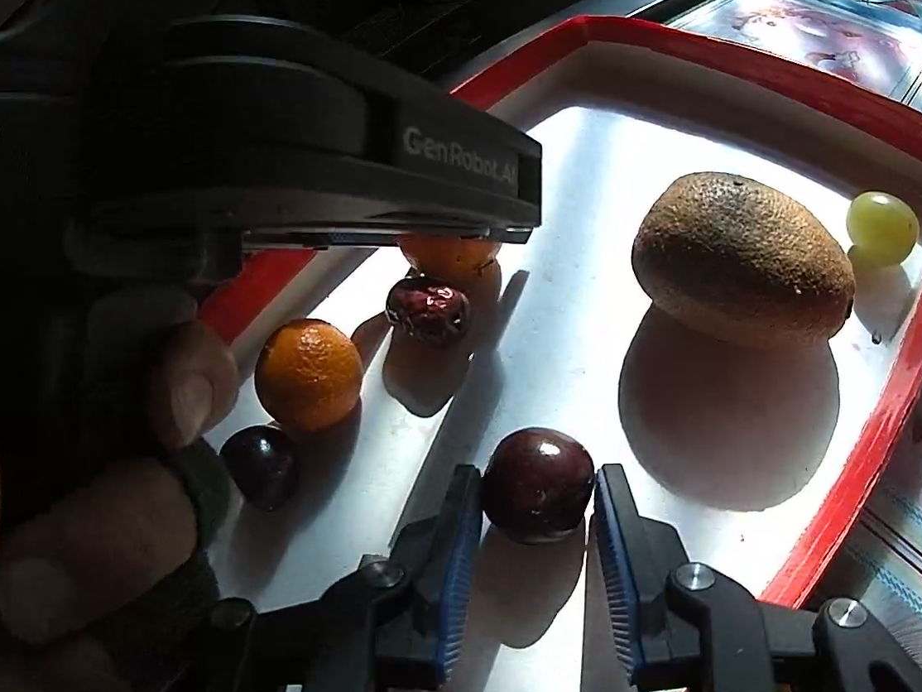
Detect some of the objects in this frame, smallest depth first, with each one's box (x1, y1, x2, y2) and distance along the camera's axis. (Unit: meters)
dark purple grape: [482, 428, 594, 544]; 0.111 m
brown kiwi: [631, 172, 855, 348]; 0.116 m
green grape: [847, 191, 919, 267]; 0.131 m
dark purple grape: [220, 425, 299, 511]; 0.137 m
small orange: [254, 319, 363, 434]; 0.139 m
dark purple grape: [386, 276, 471, 348]; 0.152 m

